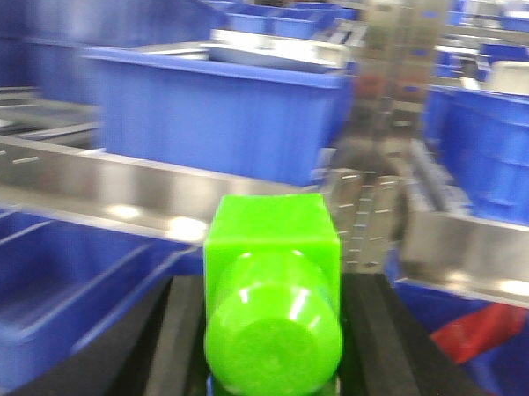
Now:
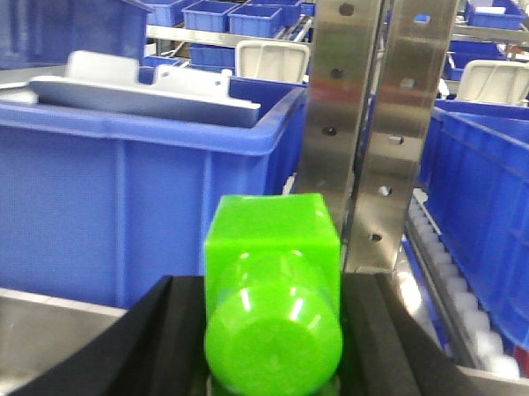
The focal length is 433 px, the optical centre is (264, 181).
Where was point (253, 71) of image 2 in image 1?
hidden
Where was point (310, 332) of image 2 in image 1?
moved
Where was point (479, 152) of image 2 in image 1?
[480, 118]
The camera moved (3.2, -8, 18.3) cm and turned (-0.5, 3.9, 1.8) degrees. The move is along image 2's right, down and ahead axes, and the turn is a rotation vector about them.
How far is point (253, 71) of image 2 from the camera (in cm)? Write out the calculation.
Match in image 1: hidden, so can't triangulate
Estimated depth ≈ 239.4 cm
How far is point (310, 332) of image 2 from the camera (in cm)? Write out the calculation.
Match in image 1: it moved, so can't triangulate
Estimated depth ≈ 8.3 cm
